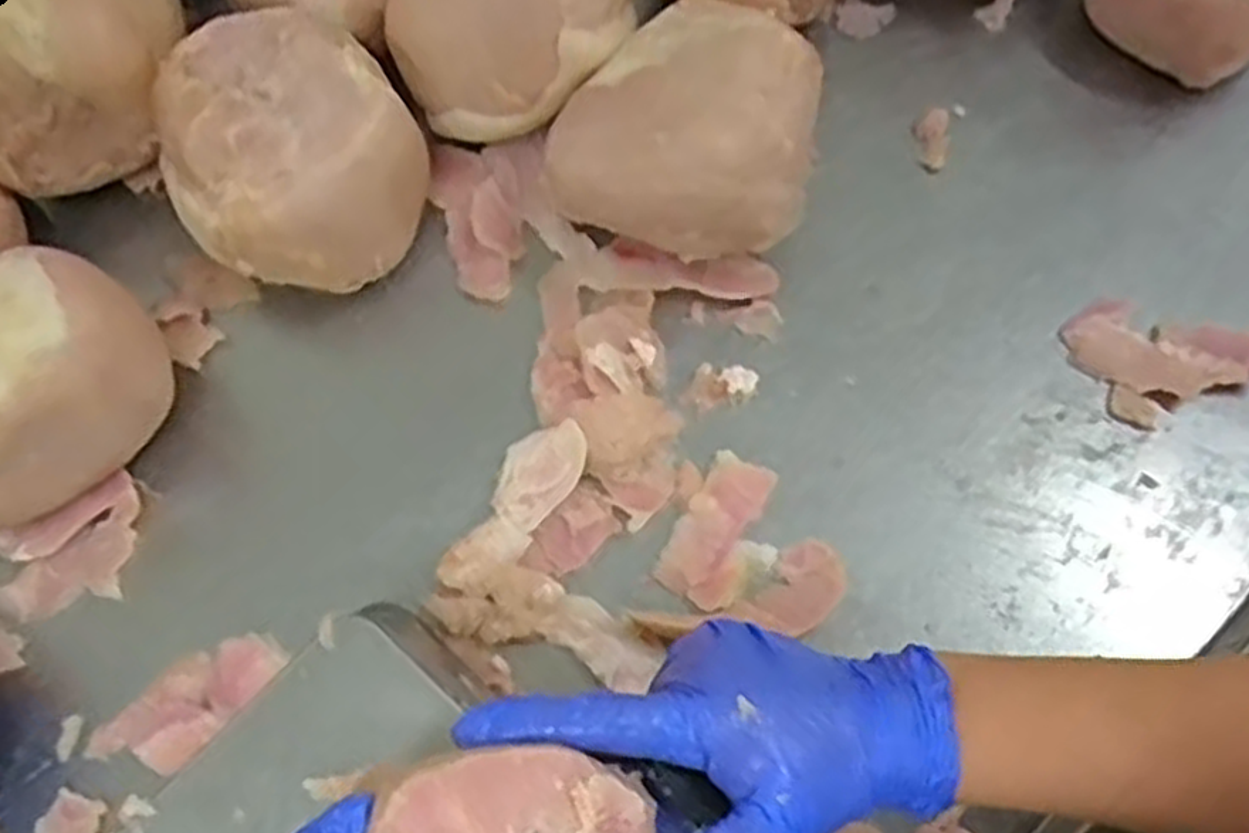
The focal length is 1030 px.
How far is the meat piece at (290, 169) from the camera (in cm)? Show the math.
Edge pixels: (290, 9), (292, 288)
Actual size ≈ 14.7 cm
Size in pixels = √((292 − 290)² + (288 − 9)²) = 279 px
Depth = focal length × actual size ÷ size in pixels = 1030 × 14.7 ÷ 279 = 54.3 cm
